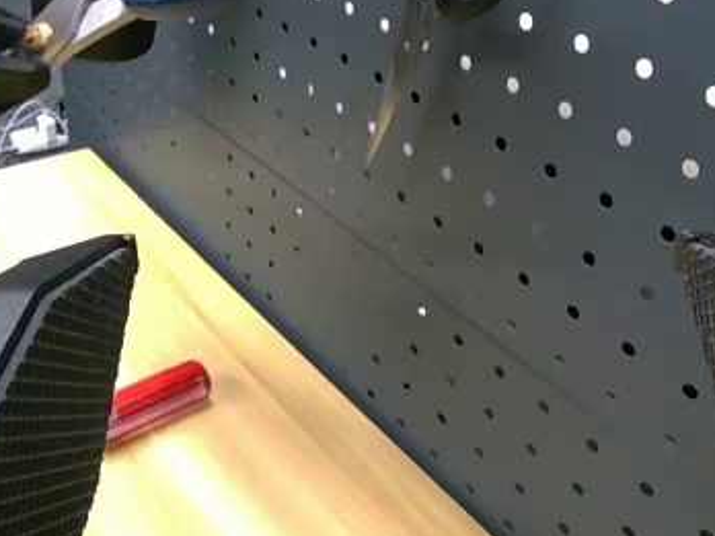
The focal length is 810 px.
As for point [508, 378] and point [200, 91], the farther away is point [200, 91].
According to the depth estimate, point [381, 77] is 32.9 cm from the camera.
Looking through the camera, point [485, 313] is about 32.6 cm away.
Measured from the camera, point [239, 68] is 41.5 cm away.
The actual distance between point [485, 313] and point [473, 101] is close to 8.6 cm.
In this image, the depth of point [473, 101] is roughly 28.9 cm.
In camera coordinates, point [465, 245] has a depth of 32.0 cm.
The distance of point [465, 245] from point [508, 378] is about 5.6 cm.
